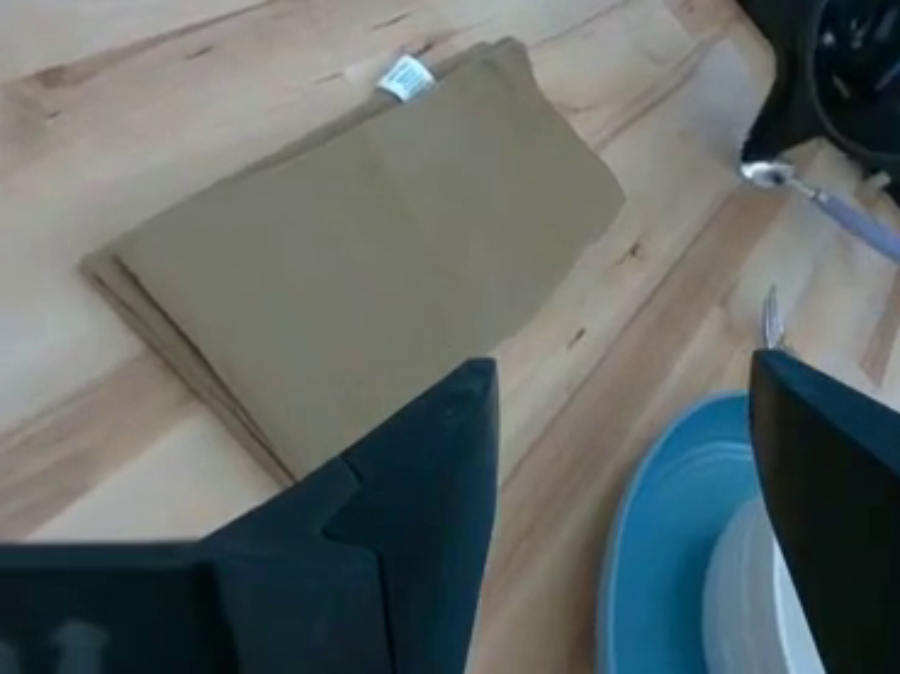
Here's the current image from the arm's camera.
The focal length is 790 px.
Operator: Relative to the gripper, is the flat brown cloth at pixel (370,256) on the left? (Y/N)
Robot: Y
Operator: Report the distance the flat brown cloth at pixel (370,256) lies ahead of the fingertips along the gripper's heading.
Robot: about 7.8 in
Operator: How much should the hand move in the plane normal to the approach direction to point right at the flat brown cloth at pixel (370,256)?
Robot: left: 3.2 in and down: 2.1 in
